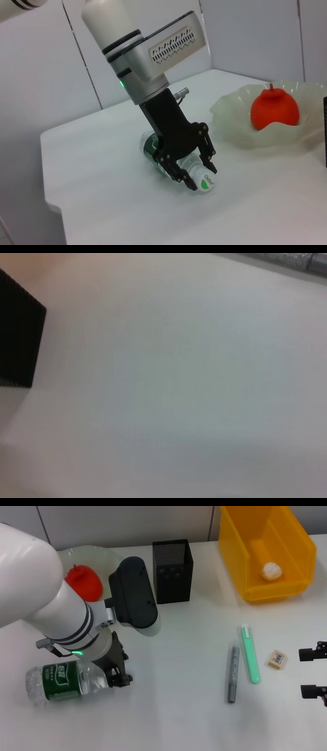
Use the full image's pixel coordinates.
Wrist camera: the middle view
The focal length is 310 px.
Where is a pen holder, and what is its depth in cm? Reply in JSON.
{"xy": [18, 334], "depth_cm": 23.1}
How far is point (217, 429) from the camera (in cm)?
21.8
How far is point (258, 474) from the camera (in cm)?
20.7
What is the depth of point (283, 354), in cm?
22.4
